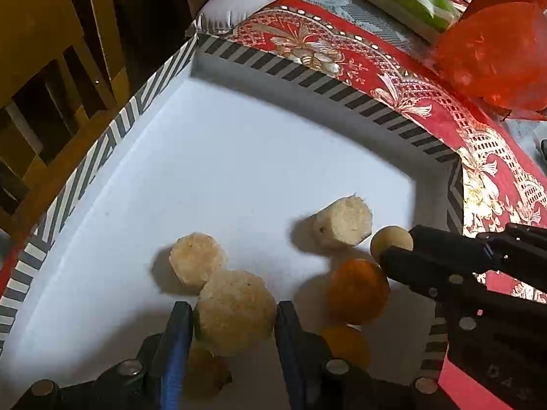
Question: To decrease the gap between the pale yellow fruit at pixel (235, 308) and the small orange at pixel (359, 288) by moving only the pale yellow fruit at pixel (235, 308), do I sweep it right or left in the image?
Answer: Right

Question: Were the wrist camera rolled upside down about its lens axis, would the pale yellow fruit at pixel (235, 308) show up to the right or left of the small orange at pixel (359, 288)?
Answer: Right

